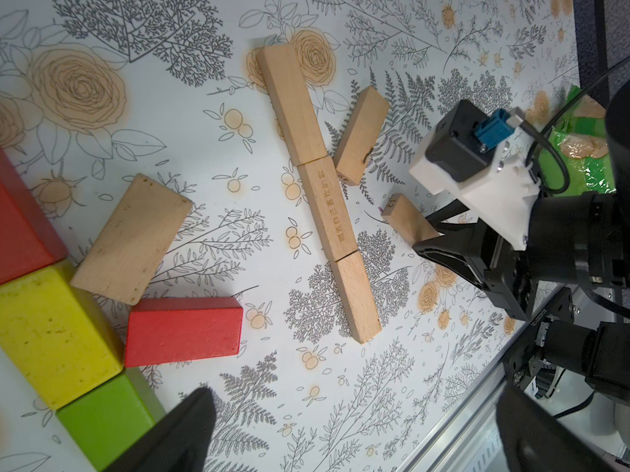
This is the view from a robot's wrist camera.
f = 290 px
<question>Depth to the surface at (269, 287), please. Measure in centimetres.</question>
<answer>22.5 cm</answer>
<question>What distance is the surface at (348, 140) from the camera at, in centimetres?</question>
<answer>23.1 cm</answer>
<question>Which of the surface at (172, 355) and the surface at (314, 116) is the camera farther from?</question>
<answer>the surface at (314, 116)</answer>
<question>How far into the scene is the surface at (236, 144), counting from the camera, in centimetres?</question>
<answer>20.9 cm</answer>
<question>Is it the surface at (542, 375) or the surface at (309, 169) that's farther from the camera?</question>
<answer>the surface at (542, 375)</answer>
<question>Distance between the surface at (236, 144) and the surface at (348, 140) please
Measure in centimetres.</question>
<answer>8.4 cm</answer>
